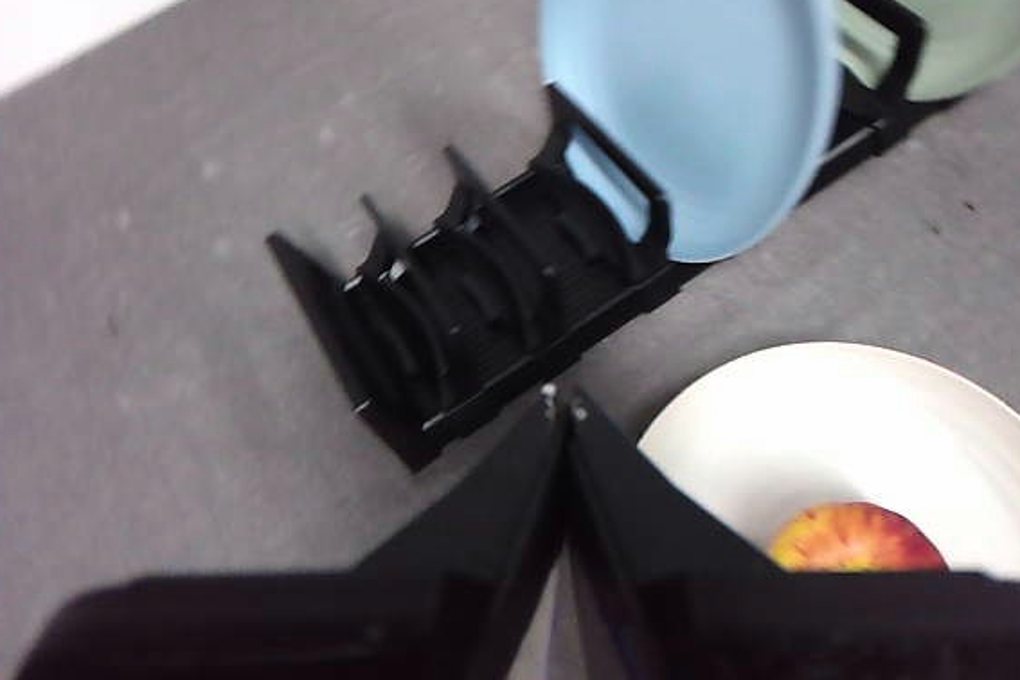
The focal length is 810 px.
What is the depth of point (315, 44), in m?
0.615
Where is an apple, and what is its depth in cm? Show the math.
Pixel: (832, 536)
Edges: (776, 536), (925, 536)
Apparent size = 925 − 776 = 149 px
Actual size ≈ 5.2 cm
Distance = focal length × actual size / apparent size = 810 × 5.2 / 149 = 28.3 cm
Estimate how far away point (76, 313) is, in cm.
50.8
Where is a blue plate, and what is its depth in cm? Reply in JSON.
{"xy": [688, 31], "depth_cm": 41.5}
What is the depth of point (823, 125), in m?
0.344
